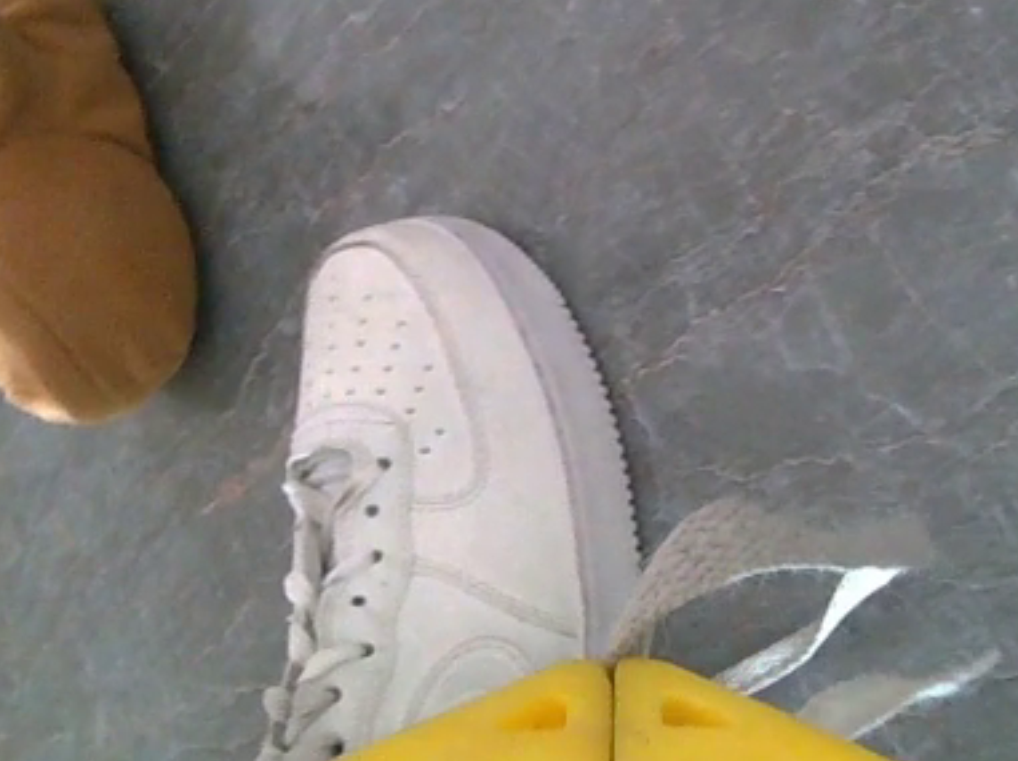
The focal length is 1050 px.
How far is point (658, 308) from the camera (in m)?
0.324
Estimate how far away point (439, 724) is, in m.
0.078
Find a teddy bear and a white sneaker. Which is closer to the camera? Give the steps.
Teddy bear: at (22, 263), depth ≈ 40.5 cm
White sneaker: at (455, 489), depth ≈ 30.1 cm
Compare the depths: 30.1 < 40.5
Closer: white sneaker
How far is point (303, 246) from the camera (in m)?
0.430
